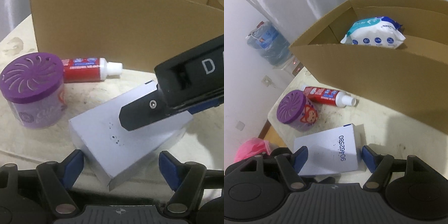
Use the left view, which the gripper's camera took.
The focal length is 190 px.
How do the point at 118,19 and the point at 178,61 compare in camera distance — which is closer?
the point at 178,61

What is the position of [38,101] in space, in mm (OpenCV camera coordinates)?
(-63, -9, 151)

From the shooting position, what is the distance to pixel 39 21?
204 mm

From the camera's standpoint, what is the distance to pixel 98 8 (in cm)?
18.1

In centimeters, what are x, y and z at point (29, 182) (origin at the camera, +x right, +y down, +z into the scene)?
(-4.3, 3.6, 8.6)

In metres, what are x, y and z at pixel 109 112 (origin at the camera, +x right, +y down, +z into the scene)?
(-0.002, 0.000, 0.138)

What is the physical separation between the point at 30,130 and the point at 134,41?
0.149 metres

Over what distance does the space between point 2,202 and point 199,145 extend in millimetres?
182

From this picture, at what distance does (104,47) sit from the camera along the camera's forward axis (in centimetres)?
22.0

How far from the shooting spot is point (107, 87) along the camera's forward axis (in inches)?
8.57

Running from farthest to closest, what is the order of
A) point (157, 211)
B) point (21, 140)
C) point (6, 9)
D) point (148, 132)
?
1. point (6, 9)
2. point (21, 140)
3. point (148, 132)
4. point (157, 211)

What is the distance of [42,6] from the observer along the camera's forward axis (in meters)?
0.187

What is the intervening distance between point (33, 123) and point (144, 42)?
14.8cm

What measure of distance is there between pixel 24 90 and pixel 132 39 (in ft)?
0.427

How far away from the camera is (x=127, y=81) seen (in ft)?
0.741

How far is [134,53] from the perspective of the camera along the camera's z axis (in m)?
0.218

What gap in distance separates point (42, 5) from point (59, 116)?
0.134m

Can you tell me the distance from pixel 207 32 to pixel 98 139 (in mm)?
153

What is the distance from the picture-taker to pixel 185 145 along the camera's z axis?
0.586ft

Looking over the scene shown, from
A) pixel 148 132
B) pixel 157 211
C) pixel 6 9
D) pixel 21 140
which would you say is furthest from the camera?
pixel 6 9

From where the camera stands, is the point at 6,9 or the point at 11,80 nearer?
the point at 11,80

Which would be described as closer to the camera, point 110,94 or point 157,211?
point 157,211

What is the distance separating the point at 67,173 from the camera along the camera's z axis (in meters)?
0.107
